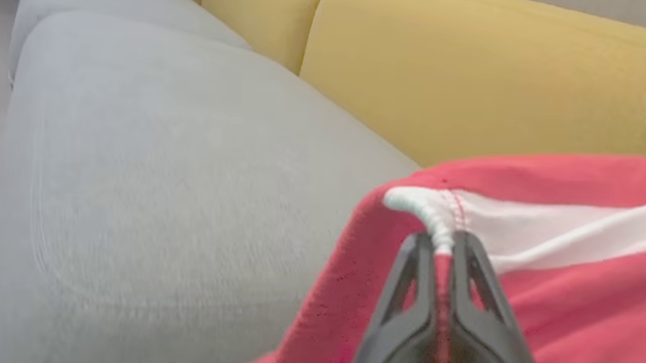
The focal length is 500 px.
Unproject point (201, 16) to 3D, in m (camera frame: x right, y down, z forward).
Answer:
(-0.374, -0.525, 1.753)

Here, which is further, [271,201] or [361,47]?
[361,47]

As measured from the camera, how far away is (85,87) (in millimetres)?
729

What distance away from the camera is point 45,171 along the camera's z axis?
515 millimetres

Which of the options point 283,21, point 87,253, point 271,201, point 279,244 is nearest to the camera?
point 87,253

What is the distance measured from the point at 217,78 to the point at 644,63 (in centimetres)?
66.9

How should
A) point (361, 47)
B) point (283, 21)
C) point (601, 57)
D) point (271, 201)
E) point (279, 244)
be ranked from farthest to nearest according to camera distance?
point (283, 21) → point (361, 47) → point (601, 57) → point (271, 201) → point (279, 244)

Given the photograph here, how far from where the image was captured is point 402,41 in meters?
1.05

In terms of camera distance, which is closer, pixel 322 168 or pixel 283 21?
pixel 322 168

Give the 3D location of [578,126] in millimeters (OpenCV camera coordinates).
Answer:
(346, -77, 634)

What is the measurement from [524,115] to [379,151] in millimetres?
243

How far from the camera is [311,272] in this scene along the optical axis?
1.469 feet

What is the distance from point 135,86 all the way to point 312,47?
29.00 inches

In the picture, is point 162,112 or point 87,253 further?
point 162,112

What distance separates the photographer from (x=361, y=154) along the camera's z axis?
0.77 m

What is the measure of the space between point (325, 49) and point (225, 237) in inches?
38.86

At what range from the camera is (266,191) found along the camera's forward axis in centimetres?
53.6

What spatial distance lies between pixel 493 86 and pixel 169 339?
2.032 feet

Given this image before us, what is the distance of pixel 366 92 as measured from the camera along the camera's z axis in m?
1.14

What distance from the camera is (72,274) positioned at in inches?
15.39

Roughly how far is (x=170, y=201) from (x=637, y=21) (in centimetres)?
90.8

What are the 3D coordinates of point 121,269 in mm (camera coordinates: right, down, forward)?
(-142, 64, 398)

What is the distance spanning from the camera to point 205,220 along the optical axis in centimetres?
46.1
